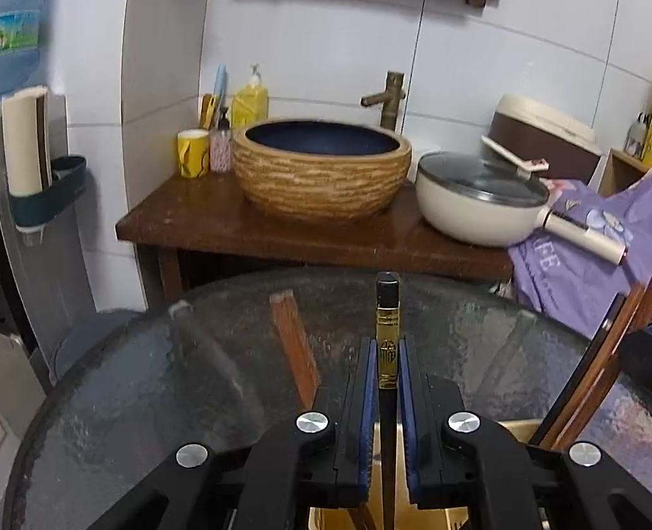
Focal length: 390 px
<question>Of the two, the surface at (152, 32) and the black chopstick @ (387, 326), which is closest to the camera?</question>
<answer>In this photo, of the surface at (152, 32) and the black chopstick @ (387, 326), the one closer to the camera is the black chopstick @ (387, 326).</answer>
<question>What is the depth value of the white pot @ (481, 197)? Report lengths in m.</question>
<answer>Relative to the camera, the white pot @ (481, 197) sits at a depth of 0.653 m.</answer>
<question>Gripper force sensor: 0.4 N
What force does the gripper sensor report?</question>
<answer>The gripper force sensor reports 0.4 N.</answer>
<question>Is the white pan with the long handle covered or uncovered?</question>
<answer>Covered with a lid</answer>
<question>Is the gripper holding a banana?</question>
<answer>No, it is holding a thin black stick with a gold band.</answer>
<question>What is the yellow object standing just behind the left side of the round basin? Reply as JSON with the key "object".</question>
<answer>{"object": "yellow pump bottle"}</answer>
